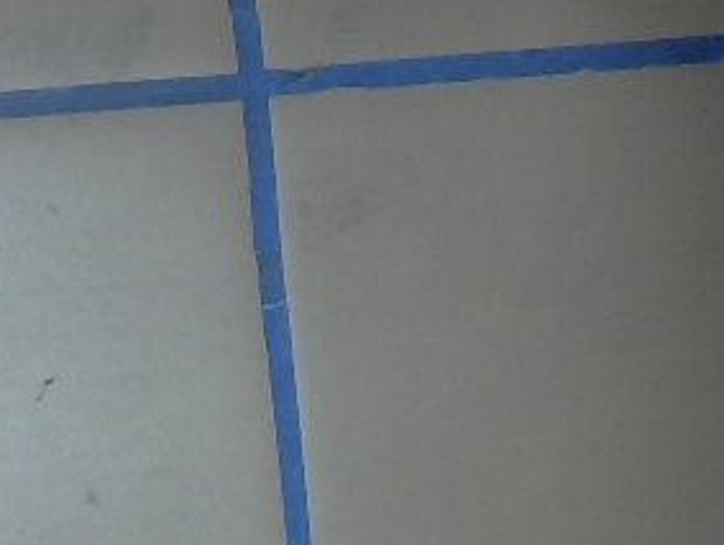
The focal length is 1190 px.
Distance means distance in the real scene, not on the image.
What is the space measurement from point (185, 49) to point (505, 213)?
5.20 inches

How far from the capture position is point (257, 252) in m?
0.456

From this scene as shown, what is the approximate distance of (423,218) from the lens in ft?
1.480

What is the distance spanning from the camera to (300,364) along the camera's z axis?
1.529 ft

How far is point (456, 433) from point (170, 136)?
15.9 centimetres

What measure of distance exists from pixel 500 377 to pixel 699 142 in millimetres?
116

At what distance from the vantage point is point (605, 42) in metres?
0.434

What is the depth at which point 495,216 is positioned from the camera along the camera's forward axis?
0.450m

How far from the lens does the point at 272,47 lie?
17.28 inches

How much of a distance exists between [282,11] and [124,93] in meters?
0.066

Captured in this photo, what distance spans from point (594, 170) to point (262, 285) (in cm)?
13.3

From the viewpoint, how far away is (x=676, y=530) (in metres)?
0.476

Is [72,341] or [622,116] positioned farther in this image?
[72,341]

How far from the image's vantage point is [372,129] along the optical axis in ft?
1.458

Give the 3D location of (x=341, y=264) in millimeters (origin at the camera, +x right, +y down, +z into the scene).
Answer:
(-8, -3, 456)

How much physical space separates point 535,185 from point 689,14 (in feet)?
0.265

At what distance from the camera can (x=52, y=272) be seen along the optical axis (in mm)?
461

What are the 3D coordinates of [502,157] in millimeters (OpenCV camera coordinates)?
(52, -43, 445)

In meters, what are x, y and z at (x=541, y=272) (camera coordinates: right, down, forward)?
(0.068, 0.000, 0.454)
